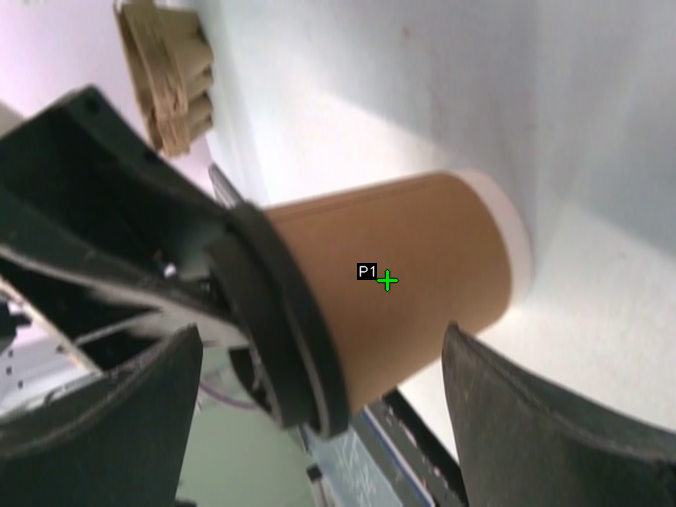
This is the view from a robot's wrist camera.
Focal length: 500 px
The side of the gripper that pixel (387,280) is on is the right.
